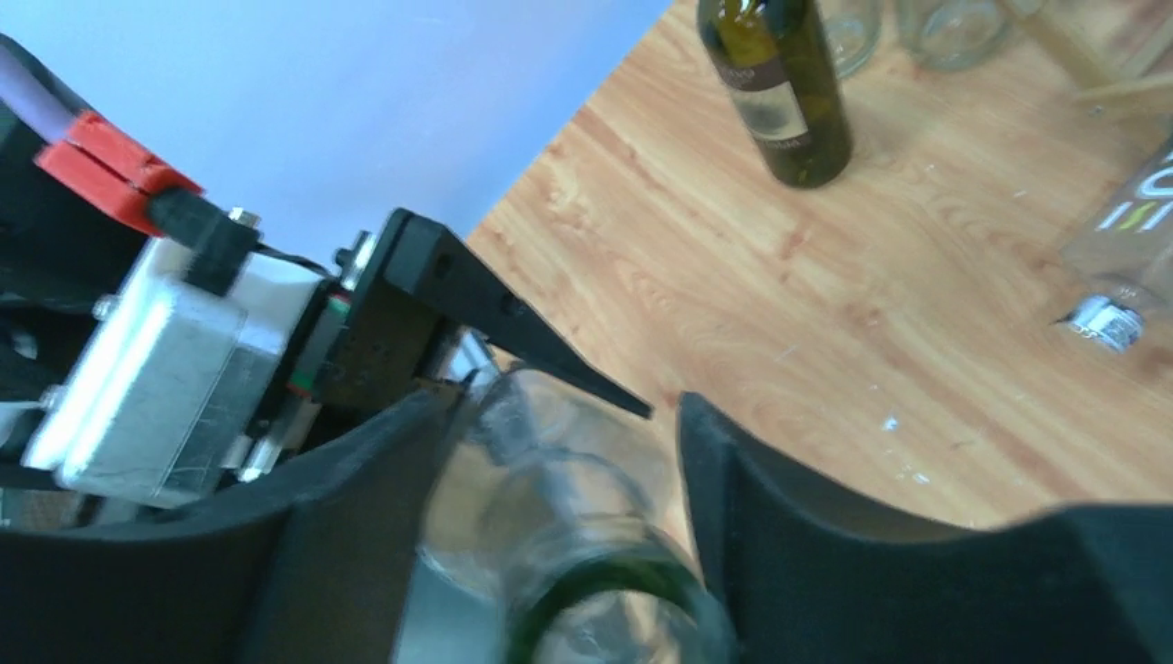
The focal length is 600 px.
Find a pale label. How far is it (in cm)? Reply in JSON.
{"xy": [760, 86], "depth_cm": 39.6}
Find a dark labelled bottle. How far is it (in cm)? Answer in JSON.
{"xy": [764, 38], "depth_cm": 36.5}
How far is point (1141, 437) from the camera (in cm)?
35.6
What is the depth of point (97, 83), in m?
0.488
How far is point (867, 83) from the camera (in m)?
0.518
